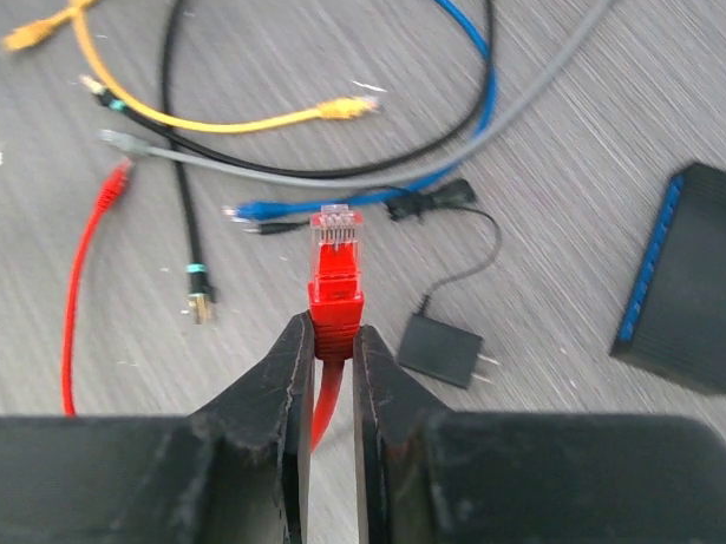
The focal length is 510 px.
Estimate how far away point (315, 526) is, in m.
0.33
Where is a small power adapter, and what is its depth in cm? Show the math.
Pixel: (438, 347)
Opposite edges: (402, 336), (475, 363)
Apparent size = sqrt((475 - 402)**2 + (363 - 336)**2) = 78 px
Real size ~ 4.8 cm
Depth = focal length * real size / apparent size = 510 * 4.8 / 78 = 31.4 cm
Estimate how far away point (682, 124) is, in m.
0.37
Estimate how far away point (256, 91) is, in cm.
39.1
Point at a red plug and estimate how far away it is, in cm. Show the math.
Pixel: (334, 292)
Opposite edges: (316, 328), (360, 327)
Apparent size = sqrt((360 - 316)**2 + (328 - 327)**2) = 44 px
Real size ~ 1.1 cm
Depth = focal length * real size / apparent size = 510 * 1.1 / 44 = 12.8 cm
